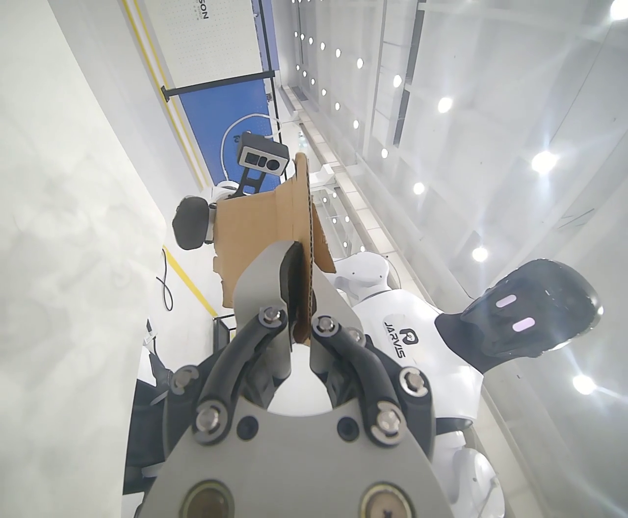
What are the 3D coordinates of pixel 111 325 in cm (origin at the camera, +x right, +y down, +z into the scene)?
(-32.5, 10.7, 39.0)

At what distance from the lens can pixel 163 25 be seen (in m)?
1.93

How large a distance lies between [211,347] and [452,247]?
4174 millimetres

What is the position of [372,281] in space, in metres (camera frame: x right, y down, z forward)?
(0.193, 0.049, 0.625)

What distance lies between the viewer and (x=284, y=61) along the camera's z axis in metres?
6.37

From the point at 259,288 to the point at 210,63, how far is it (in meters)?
3.04

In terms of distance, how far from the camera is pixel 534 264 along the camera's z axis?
42.5 centimetres

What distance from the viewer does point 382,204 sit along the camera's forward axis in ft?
17.80

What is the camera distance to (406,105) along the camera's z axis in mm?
4193

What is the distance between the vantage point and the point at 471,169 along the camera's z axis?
11.059 feet

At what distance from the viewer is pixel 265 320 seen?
86 millimetres

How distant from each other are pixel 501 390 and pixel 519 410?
1.149 ft

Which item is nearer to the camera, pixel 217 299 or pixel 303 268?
pixel 303 268

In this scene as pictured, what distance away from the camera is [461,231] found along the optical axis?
3.88 metres

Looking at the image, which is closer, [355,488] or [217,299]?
[355,488]

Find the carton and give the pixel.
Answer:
(251,231)

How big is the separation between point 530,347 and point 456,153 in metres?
4.14

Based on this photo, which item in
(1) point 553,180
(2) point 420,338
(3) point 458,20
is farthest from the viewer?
(3) point 458,20
